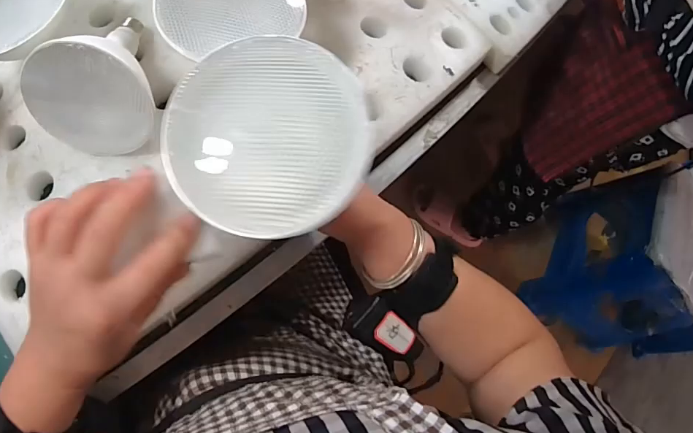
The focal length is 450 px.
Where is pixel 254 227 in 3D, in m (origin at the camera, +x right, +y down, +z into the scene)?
(-0.049, 0.006, 0.239)

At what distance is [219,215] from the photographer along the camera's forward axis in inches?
9.45

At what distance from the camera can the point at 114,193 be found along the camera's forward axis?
0.729 ft

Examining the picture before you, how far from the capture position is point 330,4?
427 millimetres

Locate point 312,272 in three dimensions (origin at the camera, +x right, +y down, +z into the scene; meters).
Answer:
(-0.044, 0.075, 0.601)

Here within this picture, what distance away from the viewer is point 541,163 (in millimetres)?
724

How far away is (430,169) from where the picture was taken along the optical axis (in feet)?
4.258

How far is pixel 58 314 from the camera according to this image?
213mm

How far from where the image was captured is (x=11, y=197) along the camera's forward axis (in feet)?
1.015

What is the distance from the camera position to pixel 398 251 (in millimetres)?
334

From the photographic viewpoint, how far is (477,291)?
0.347m
